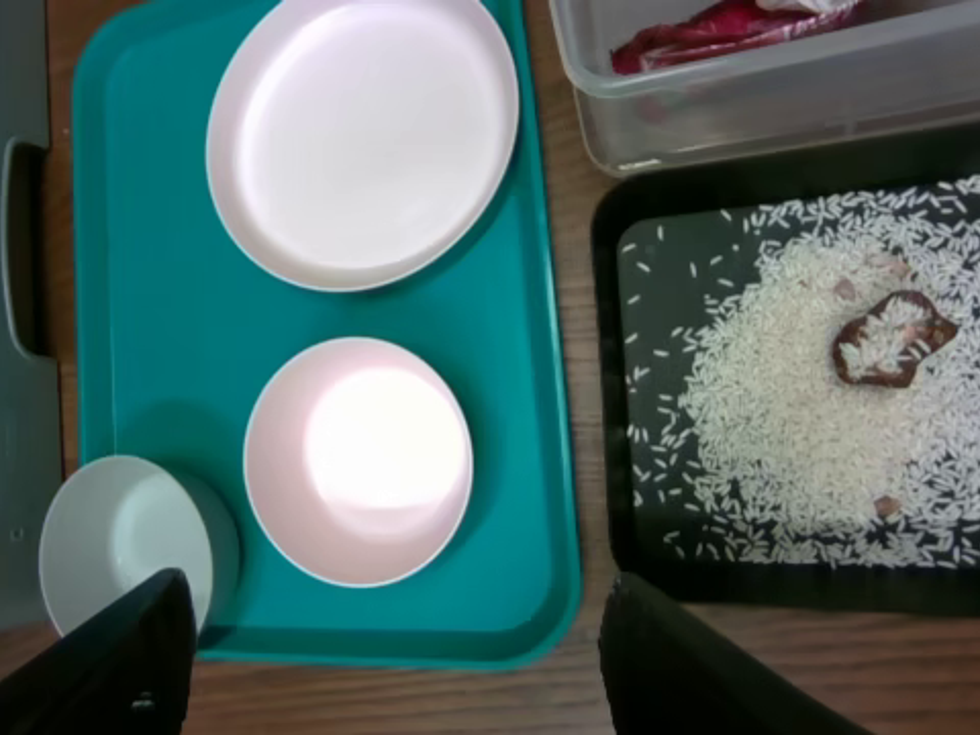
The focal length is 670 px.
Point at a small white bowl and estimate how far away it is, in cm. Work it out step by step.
Pixel: (356, 431)
Edge pixels: (359, 337), (359, 586)
Apparent size = 586 - 337 = 249 px
Real size ~ 12.3 cm
Distance = focal length * real size / apparent size = 670 * 12.3 / 249 = 33.1 cm
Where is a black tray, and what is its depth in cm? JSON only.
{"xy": [927, 156], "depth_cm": 28.4}
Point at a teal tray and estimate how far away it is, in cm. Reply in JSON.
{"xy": [192, 325], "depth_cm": 41.6}
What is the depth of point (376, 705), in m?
0.359
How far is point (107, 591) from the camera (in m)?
0.405
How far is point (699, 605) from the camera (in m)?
0.308
